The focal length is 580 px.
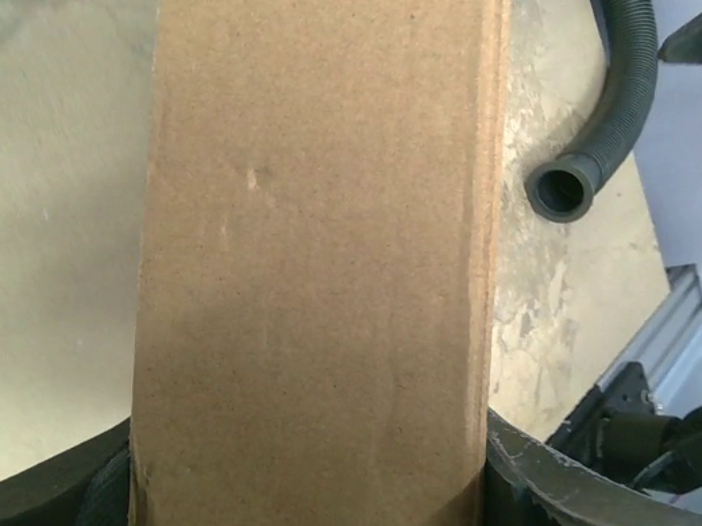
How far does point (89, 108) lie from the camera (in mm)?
271

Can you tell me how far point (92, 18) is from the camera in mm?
277

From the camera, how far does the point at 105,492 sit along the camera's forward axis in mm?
88

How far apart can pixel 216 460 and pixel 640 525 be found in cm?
6.3

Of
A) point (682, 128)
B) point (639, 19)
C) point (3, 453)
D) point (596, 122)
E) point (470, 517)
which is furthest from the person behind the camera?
point (682, 128)

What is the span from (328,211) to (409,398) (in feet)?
0.11

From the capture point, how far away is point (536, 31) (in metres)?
0.53

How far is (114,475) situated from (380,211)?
2.37 inches

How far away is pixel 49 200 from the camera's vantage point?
0.835 feet

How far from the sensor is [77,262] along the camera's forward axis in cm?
25.9

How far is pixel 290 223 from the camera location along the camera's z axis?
0.10 meters

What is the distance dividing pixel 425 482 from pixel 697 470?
0.42 m

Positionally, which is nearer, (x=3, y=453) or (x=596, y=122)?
(x=3, y=453)

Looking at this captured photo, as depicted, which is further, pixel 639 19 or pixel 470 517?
pixel 639 19

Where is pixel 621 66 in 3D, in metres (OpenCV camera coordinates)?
(0.273, -0.198, 0.594)

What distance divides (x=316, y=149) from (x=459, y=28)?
3.0cm

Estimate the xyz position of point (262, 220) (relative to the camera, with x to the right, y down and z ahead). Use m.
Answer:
(-0.015, -0.007, 0.097)

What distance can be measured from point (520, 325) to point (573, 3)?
33.6 centimetres

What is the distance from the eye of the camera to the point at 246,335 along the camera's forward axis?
0.312 ft

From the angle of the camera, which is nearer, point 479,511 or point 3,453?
point 479,511

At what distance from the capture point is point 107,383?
0.26 metres

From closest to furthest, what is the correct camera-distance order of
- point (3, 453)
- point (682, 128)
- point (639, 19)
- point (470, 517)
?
point (470, 517) < point (3, 453) < point (639, 19) < point (682, 128)

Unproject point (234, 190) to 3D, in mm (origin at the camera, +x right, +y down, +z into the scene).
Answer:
(-19, -12, 97)
